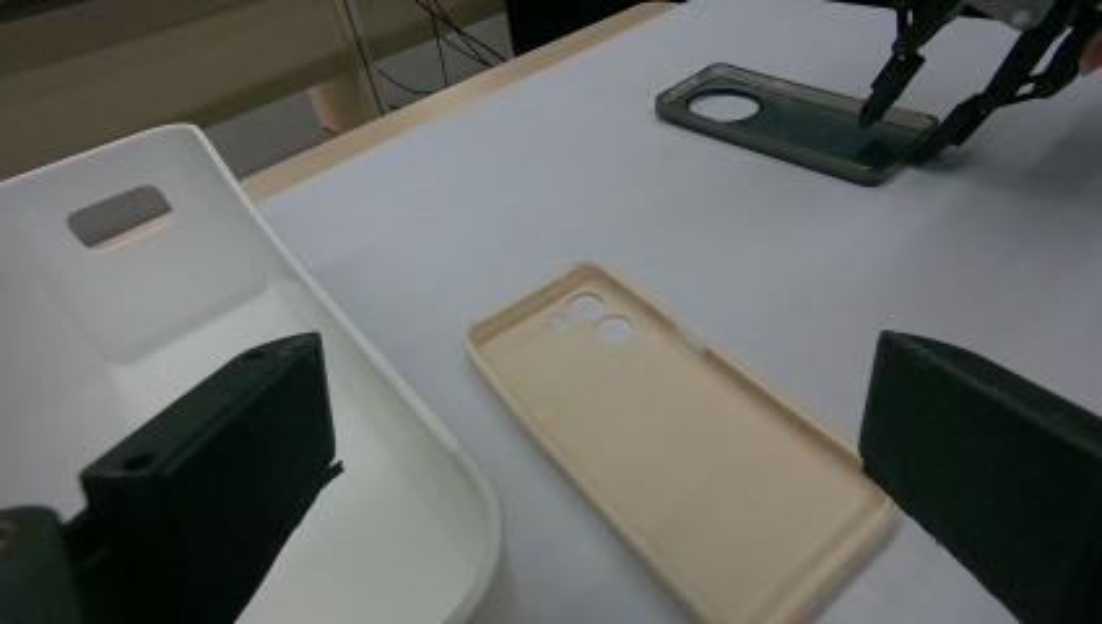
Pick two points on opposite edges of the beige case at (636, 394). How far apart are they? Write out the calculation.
Real size ~ 16.5 cm
Edges: (533, 292), (828, 586)
Size in the image = sqrt((828 - 533)**2 + (586 - 292)**2) = 416 px
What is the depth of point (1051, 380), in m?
0.210
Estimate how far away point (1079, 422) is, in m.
0.061
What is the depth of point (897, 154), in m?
0.322
